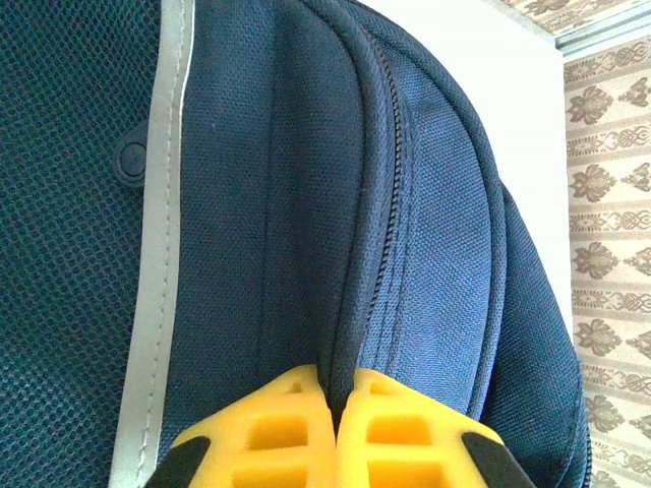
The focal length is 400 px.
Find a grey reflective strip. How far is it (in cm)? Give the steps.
Location: (143, 397)
Endpoints: (142, 242), (178, 246)
Span in the image = sqrt((178 - 142)^2 + (246 - 242)^2) = 36 px
Real span: about 1.0 cm
Depth = focal length * real span / span in the image = 400 * 1.0 / 36 = 11.1 cm
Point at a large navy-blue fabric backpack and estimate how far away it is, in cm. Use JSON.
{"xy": [333, 224], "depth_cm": 8.9}
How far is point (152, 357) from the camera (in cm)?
10.7
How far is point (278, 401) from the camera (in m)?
0.07
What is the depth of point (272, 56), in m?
0.11
